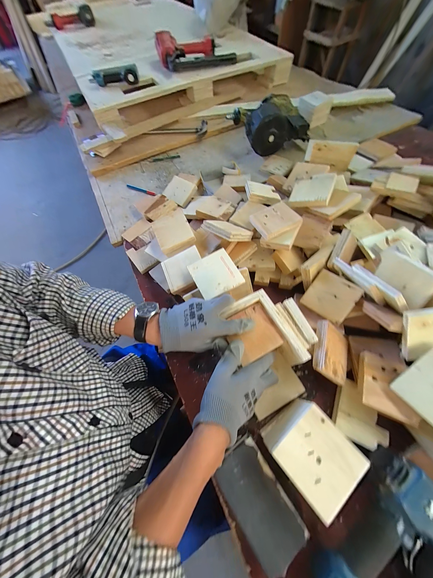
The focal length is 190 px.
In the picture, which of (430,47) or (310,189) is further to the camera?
(430,47)

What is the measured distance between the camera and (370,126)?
795 millimetres

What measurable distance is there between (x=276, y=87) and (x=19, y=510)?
1499 millimetres

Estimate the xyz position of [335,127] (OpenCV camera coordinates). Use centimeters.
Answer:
(50.7, -68.9, 81.7)

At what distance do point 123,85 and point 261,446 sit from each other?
1.205m

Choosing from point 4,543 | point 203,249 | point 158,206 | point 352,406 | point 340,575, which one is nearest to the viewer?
point 4,543

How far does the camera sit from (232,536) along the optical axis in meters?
0.780

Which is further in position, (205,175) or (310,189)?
(205,175)

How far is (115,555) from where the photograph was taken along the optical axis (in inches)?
7.33

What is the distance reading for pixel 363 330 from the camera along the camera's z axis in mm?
407

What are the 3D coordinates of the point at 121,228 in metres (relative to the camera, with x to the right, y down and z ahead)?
(-0.288, -0.183, 0.582)

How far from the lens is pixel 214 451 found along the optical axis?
24.7 cm

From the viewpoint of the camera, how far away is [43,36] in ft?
3.587

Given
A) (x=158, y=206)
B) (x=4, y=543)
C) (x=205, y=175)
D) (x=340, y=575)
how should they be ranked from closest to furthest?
(x=4, y=543), (x=340, y=575), (x=158, y=206), (x=205, y=175)

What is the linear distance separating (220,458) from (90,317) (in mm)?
277

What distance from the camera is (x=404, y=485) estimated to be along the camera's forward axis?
248 mm

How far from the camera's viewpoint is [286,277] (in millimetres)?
458

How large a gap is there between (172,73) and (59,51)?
0.717 m

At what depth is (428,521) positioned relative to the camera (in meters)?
0.235

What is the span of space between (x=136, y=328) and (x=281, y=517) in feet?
1.141

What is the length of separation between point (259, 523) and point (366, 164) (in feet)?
3.080

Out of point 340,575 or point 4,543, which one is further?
point 340,575

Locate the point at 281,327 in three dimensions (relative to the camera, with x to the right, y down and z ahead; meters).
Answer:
(0.114, 0.068, 0.335)
